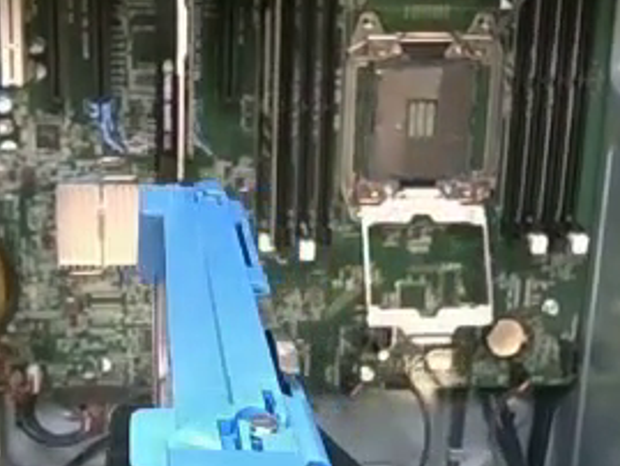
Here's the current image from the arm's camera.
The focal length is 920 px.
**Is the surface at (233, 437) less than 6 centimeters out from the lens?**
no

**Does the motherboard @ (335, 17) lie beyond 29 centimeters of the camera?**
yes

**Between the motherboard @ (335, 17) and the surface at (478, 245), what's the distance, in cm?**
approximately 14.1 centimeters

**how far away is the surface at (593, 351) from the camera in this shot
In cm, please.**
approximately 50.9 centimeters

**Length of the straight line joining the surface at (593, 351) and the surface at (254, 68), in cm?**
approximately 23.1 centimeters

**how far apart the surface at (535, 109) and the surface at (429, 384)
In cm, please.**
approximately 15.3 centimeters

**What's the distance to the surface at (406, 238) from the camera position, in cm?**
approximately 48.2 centimeters

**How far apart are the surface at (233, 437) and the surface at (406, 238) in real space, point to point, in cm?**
approximately 36.0 centimeters

